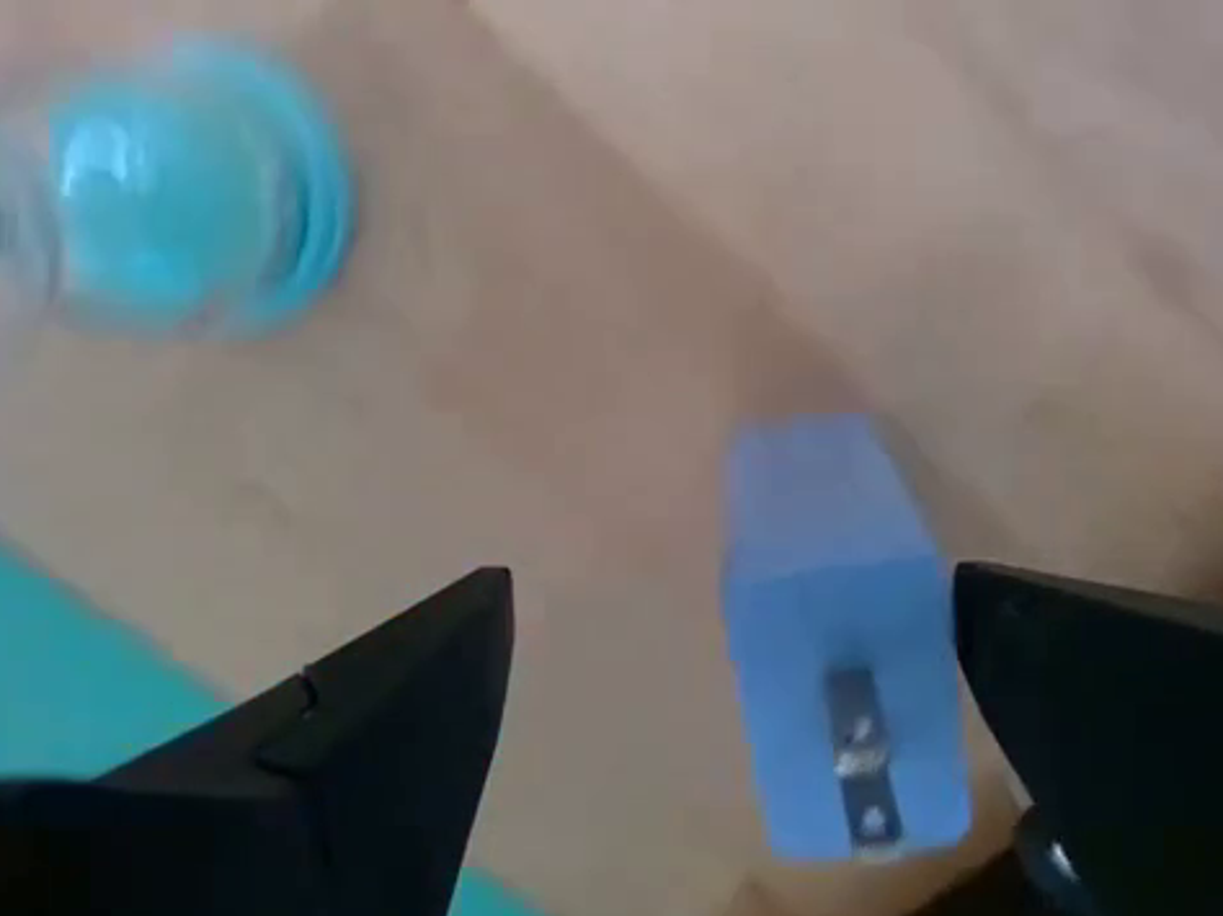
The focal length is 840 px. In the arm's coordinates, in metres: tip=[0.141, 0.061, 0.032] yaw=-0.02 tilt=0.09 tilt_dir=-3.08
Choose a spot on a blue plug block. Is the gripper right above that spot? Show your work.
Blue plug block: pixel (837, 576)
Where the gripper would land: (746, 603)
Error right in the picture ≈ 0.010 m
Error up in the picture ≈ 0.009 m
Picture right, in the arm's axes = (cos(yaw), sin(yaw)) = (cos(-0.02), sin(-0.02)) = (1.000, -0.020)
Picture up, in the arm's axes = (-sin(yaw), cos(yaw)) = (0.020, 1.000)
Move = error right × picture right + error up × picture up = 0.010 × (1.000, -0.020) + 0.009 × (0.020, 1.000) = (0.010, 0.009) m
Target = tip + move = (0.141, 0.061) + (0.010, 0.009) = (0.151, 0.070) m
Length of the move = √(0.010² + 0.009²) = 0.013 m
Lined up (within 0.02 m)? 0.013 < 0.02, so yes
